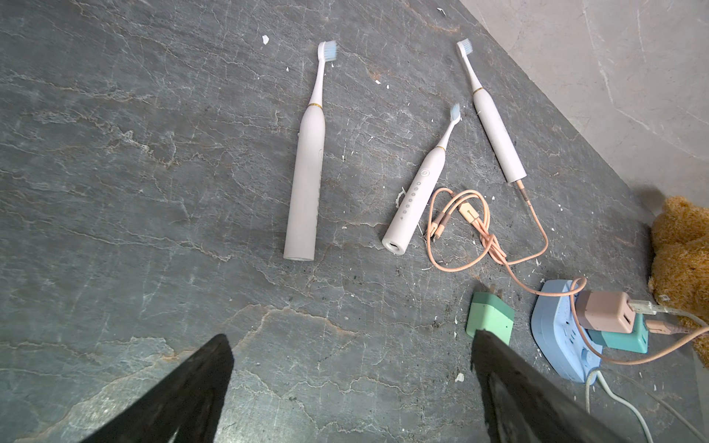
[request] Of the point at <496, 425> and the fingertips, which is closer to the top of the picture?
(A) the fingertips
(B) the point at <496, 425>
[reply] A
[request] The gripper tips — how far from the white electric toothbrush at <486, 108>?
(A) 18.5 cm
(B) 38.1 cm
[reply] B
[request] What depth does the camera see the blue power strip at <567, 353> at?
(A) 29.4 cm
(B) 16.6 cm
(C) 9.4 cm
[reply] A
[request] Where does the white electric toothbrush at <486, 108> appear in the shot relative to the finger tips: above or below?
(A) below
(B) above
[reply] B
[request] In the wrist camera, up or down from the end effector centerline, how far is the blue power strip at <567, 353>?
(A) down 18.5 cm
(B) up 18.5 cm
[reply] A
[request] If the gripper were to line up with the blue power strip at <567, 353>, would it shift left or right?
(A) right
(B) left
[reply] A
